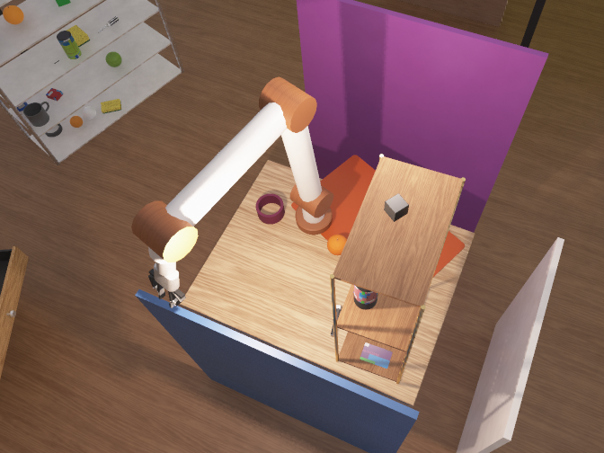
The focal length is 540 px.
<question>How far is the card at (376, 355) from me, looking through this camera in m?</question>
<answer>Roughly 1.60 m.</answer>
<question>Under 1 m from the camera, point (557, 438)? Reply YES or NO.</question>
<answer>NO.</answer>
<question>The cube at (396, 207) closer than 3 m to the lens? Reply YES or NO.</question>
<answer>YES.</answer>
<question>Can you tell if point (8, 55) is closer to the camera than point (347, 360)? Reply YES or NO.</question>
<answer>NO.</answer>
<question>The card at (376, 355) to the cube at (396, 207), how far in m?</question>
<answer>Roughly 0.65 m.</answer>
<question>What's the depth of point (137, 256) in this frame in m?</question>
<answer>Roughly 2.62 m.</answer>
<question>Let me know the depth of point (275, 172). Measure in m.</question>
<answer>Roughly 1.97 m.</answer>
